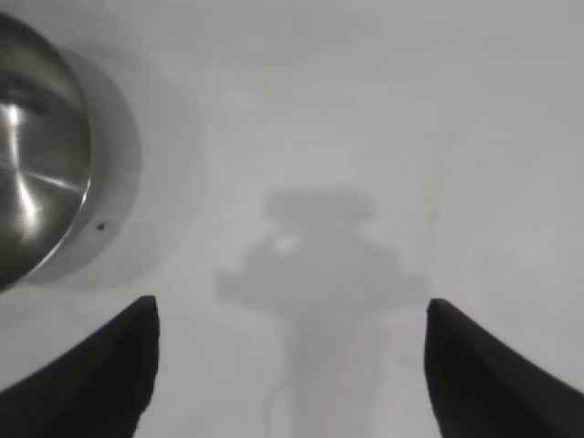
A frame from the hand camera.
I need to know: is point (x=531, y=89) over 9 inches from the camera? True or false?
true
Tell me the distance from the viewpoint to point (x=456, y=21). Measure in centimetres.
roughly 41.5 centimetres
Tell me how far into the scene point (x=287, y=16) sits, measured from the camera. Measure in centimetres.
roughly 42.4 centimetres
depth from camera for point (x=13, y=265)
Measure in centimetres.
roughly 38.2 centimetres
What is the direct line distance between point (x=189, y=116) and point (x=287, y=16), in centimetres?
roughly 12.6 centimetres
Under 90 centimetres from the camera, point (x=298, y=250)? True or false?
true
